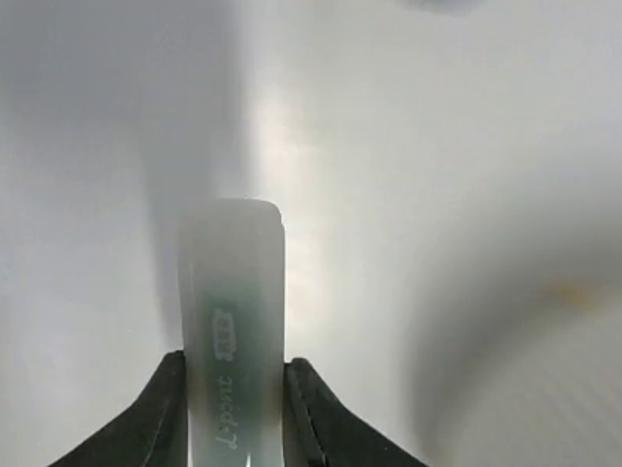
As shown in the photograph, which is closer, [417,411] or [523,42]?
[523,42]

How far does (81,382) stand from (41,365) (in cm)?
1.7

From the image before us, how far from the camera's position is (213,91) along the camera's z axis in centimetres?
21.4

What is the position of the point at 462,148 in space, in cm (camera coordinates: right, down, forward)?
(5.7, -3.2, 24.1)

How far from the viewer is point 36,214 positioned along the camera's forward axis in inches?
8.40

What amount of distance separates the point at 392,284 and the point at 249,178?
0.242 ft

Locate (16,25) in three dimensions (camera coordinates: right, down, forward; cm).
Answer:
(-9.6, -6.8, 19.4)

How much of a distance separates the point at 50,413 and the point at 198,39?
158 millimetres

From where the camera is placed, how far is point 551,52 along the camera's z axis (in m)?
0.236

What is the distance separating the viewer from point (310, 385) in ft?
0.383

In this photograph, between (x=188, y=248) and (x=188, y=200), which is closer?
(x=188, y=248)

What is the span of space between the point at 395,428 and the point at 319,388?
176 millimetres

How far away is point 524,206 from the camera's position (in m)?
0.254

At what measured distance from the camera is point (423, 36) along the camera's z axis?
0.224m

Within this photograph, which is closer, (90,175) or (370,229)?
(90,175)

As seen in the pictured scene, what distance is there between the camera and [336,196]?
23.6 cm

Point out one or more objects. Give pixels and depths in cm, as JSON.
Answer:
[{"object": "marker", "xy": [235, 285], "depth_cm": 13.1}]

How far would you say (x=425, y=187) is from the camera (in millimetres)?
243
